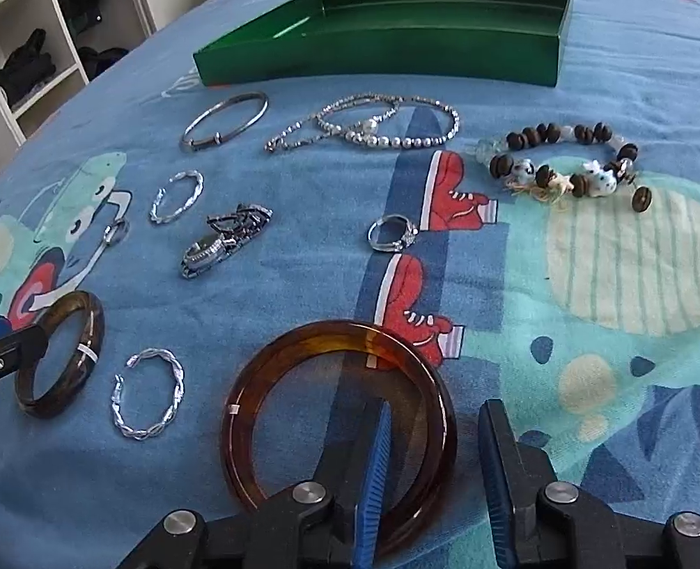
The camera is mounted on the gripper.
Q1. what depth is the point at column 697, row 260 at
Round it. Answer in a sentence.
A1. It's roughly 0.13 m from the lens.

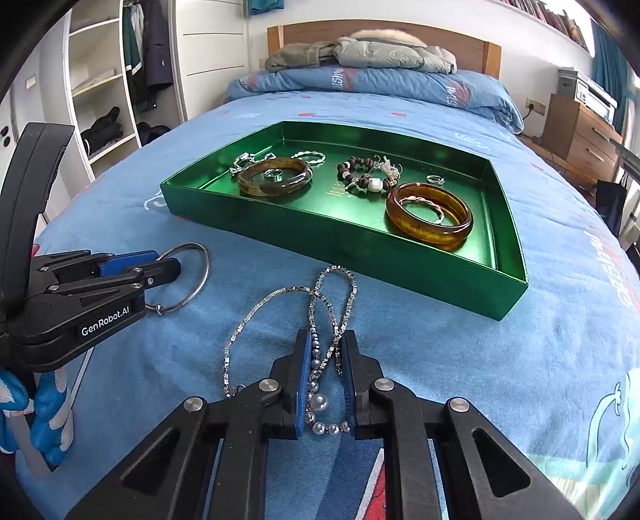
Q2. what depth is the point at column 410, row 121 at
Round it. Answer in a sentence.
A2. It's roughly 0.48 m from the lens.

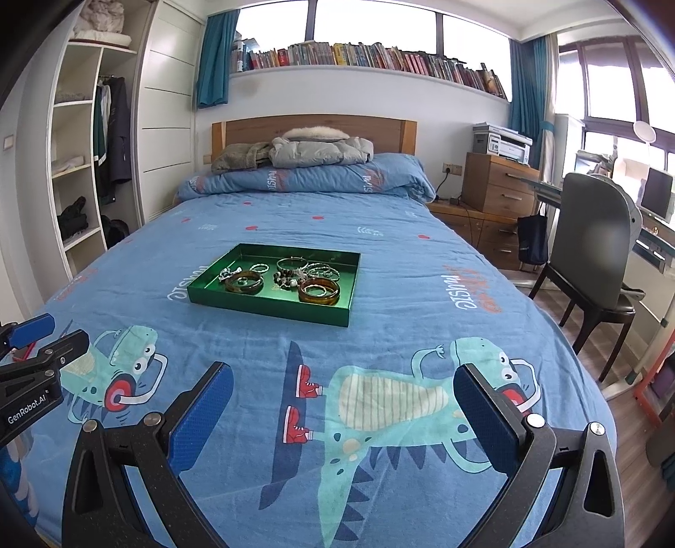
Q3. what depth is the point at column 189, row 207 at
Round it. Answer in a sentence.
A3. It's roughly 1.14 m from the lens.

